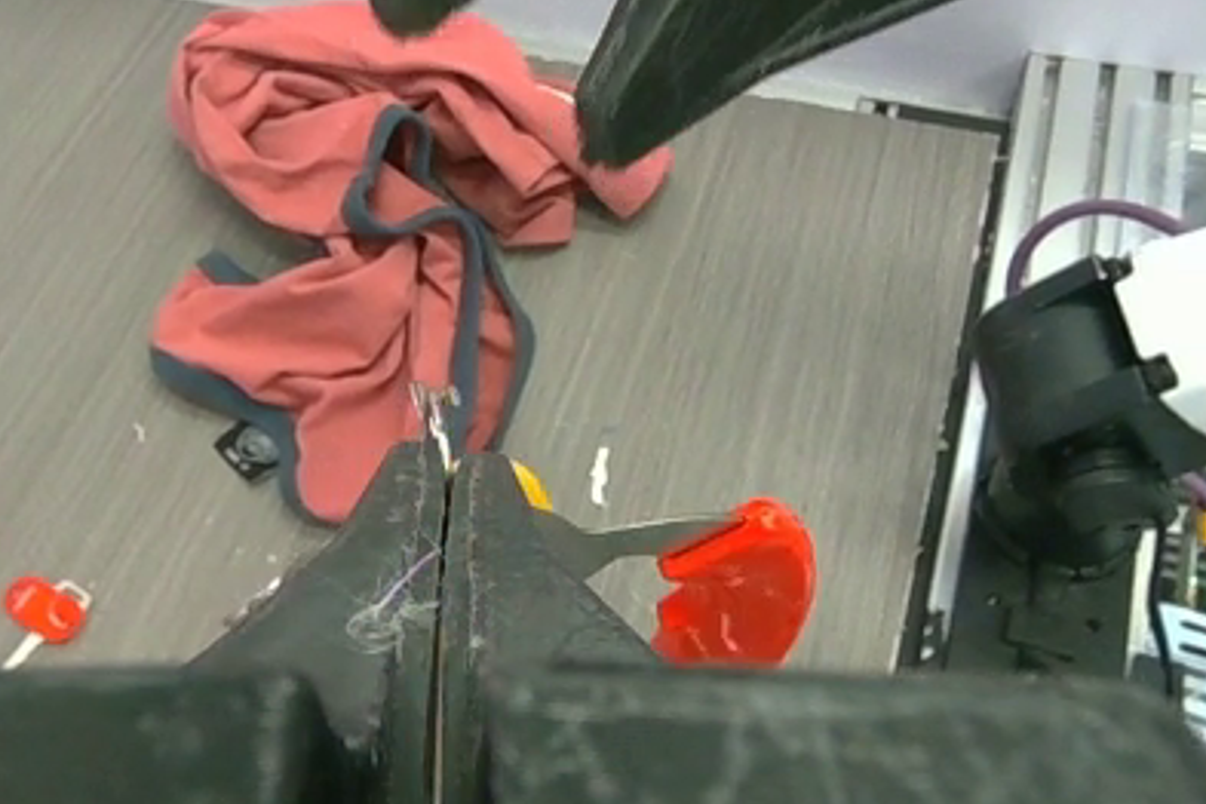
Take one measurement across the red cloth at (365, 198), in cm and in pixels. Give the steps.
Real size: about 26.0 cm
Opposite edges: (229, 409), (480, 23)
Size in the image = sqrt((480 - 229)^2 + (409 - 23)^2) = 460 px
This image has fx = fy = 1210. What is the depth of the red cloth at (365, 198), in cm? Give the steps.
Distance from the camera = focal length * real size / size in the image = 1210 * 26.0 / 460 = 68.4 cm
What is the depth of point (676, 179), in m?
0.698
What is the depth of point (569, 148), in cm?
65.5
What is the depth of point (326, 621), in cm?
9.0
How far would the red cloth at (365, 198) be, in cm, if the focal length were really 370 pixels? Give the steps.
Distance from the camera = focal length * real size / size in the image = 370 * 26.0 / 460 = 20.9 cm
